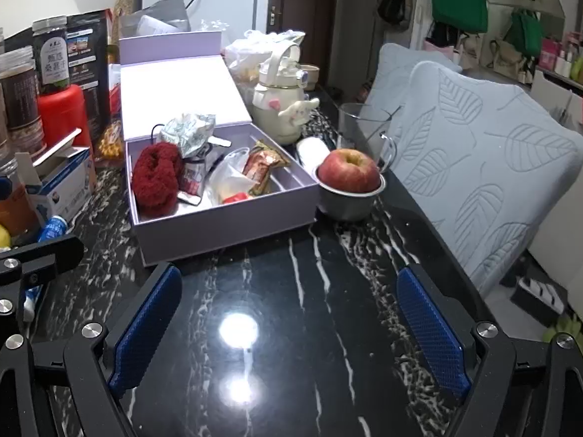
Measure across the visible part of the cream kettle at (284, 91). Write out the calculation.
True span: about 10.4 cm
Edges: (259, 77), (314, 108)
Apparent span = sqrt((314 - 259)^2 + (108 - 77)^2) = 63 px
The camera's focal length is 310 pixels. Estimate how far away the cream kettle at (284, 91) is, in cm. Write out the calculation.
Distance from the camera = focal length * true span / apparent span = 310 * 10.4 / 63 = 51.2 cm
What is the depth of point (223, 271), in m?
0.280
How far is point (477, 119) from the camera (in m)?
0.450
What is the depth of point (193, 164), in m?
0.375
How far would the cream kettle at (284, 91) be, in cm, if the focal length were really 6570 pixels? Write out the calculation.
Distance from the camera = focal length * true span / apparent span = 6570 * 10.4 / 63 = 1084.6 cm
